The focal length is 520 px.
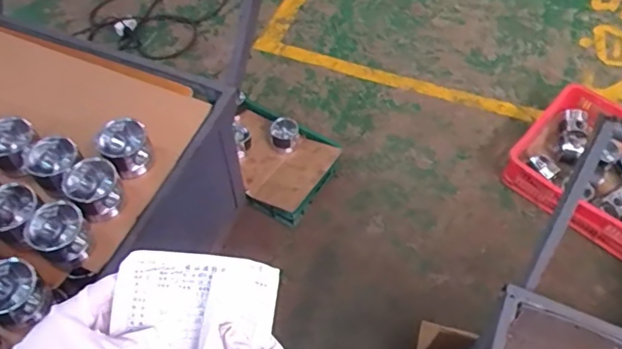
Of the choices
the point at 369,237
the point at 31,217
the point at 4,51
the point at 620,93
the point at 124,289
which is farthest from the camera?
the point at 620,93

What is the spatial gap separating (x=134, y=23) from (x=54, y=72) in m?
0.993

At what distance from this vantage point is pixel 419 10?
2283 millimetres

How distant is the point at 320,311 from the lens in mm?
1500

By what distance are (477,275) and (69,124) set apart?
1.205 m

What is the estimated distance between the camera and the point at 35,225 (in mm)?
856

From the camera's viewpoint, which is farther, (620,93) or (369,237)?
(620,93)

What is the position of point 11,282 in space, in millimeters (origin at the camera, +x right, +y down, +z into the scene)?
(-468, 169, 808)

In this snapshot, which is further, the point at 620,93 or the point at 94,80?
the point at 620,93

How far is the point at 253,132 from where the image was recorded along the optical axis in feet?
5.728

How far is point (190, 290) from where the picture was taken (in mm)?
474

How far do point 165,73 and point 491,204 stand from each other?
1.113m

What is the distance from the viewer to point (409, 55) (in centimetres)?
210.0

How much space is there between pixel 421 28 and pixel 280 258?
123.4 centimetres

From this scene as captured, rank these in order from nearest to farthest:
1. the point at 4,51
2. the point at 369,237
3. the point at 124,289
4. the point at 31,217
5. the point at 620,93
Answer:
the point at 124,289, the point at 31,217, the point at 4,51, the point at 369,237, the point at 620,93

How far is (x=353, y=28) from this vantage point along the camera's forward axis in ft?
7.087

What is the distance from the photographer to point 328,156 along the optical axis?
5.510 ft

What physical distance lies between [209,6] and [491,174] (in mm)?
1334

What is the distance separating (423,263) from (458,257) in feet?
0.355

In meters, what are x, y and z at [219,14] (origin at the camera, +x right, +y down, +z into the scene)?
(-0.383, -0.673, 2.174)

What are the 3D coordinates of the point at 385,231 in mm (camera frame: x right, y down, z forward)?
(238, 181, 1649)

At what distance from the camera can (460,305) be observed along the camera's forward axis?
1569mm

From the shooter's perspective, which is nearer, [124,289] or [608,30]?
[124,289]
